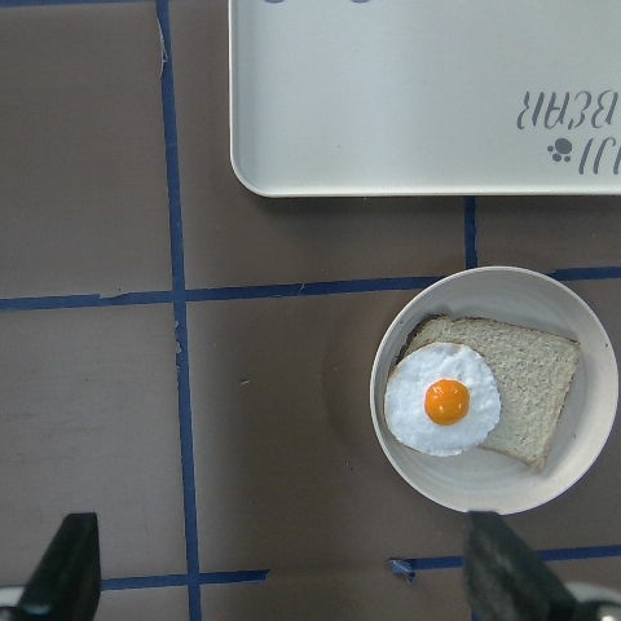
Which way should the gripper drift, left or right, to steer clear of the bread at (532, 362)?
Left.

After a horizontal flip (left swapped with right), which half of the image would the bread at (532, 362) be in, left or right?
Left.

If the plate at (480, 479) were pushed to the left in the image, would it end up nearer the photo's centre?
Yes.

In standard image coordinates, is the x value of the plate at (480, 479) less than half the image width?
No.

